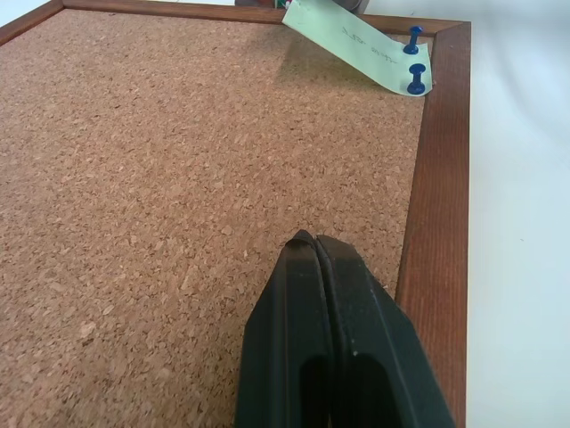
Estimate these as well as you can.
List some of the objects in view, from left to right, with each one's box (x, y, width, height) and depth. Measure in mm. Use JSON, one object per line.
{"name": "cork board", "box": [0, 10, 423, 417], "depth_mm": 135}
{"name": "green paper note", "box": [282, 0, 150, 96], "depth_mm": 166}
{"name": "blue push pin", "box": [403, 26, 20, 28], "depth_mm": 180}
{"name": "blue push pin", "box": [407, 63, 19, 32], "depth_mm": 157}

